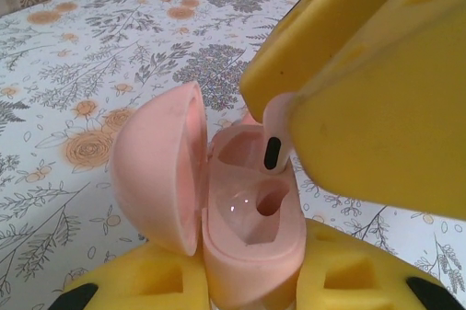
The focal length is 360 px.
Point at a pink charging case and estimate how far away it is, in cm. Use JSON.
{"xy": [246, 210], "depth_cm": 7.6}
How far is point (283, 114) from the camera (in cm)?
8.1
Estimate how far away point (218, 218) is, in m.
0.069
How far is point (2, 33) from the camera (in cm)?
43.3
